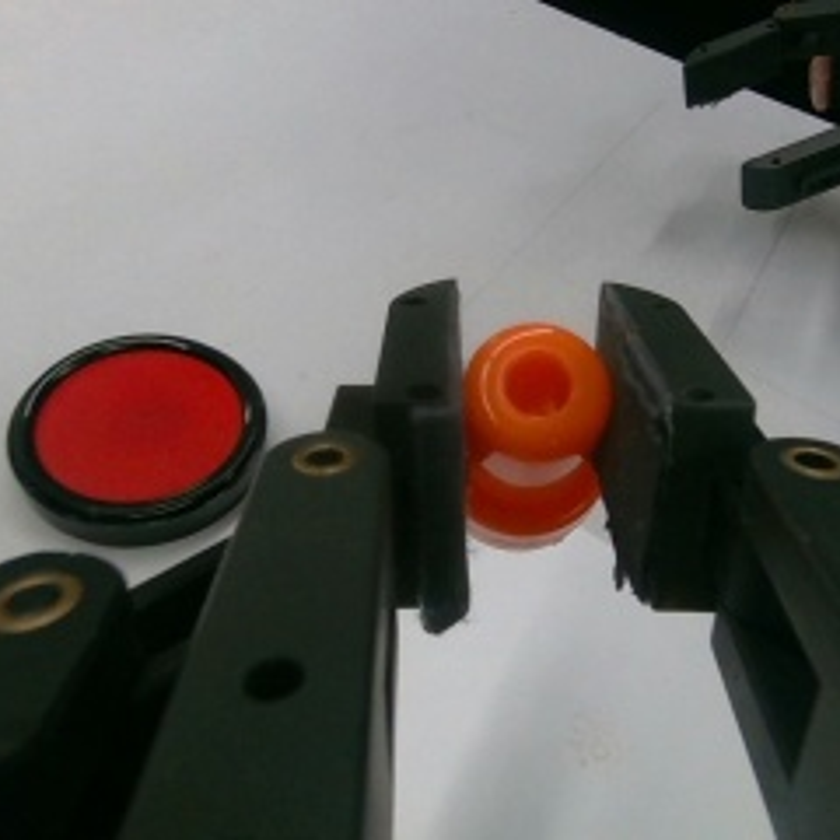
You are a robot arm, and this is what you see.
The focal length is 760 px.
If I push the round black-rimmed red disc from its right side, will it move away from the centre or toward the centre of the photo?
away from the centre

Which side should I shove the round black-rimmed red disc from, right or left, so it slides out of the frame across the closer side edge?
right

